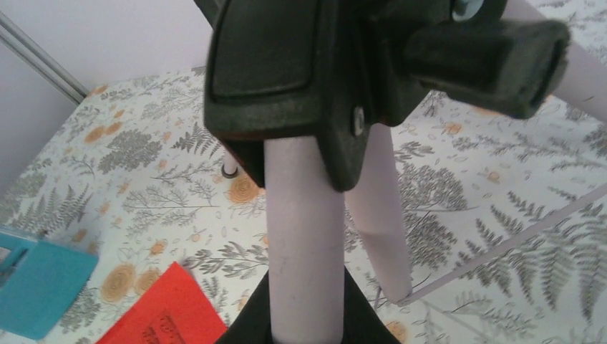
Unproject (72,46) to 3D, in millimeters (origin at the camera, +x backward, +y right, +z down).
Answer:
(-581, -443, -244)

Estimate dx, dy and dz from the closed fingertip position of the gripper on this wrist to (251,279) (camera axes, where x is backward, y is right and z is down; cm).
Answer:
(-19.0, -5.1, 6.4)

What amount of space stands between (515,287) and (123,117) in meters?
0.602

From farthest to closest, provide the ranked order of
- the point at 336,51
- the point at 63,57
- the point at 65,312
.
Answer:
the point at 63,57 > the point at 65,312 > the point at 336,51

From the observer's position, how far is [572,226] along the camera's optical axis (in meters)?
0.228

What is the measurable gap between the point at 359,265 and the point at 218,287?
13.5cm

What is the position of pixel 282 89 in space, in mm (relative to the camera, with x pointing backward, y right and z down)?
(-42, -3, -12)

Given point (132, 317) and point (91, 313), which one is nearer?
point (132, 317)

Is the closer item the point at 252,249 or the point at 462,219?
the point at 462,219

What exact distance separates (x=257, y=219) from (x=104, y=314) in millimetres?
184

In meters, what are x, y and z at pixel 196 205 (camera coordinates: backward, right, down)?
(-0.362, -0.128, 0.036)

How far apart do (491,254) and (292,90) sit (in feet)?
0.825

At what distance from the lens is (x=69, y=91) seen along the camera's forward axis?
0.657 metres

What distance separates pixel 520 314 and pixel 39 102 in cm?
83.0

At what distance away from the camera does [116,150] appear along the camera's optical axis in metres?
0.486

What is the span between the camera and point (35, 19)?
543 millimetres

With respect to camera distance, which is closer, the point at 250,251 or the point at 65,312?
the point at 250,251

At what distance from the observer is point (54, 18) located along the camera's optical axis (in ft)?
1.749

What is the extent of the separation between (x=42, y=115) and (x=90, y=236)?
39.8cm

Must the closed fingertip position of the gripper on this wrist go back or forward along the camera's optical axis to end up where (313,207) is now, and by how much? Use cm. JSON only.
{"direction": "back", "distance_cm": 4.4}

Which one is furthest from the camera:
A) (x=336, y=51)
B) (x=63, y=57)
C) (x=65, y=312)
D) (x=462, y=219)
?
(x=63, y=57)

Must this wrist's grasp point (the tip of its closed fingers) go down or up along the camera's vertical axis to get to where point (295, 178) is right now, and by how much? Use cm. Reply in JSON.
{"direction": "up", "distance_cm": 3.3}

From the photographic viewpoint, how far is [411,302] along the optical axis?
231mm

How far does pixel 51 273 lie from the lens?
0.320 metres

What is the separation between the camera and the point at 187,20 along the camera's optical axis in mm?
488

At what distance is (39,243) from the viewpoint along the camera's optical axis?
312mm

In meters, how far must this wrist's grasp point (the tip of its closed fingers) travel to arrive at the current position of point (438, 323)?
0.172
